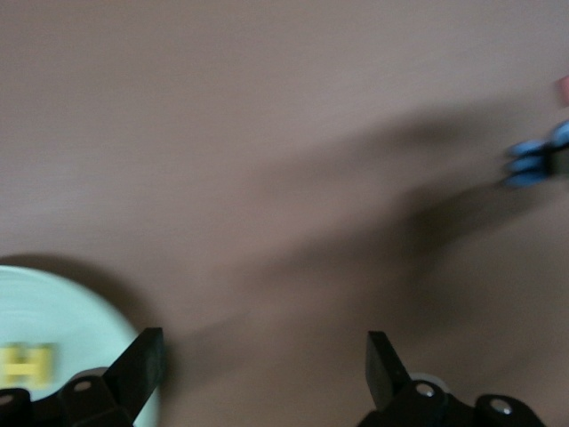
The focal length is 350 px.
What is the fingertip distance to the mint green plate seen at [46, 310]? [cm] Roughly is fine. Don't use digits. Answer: Nineteen centimetres.
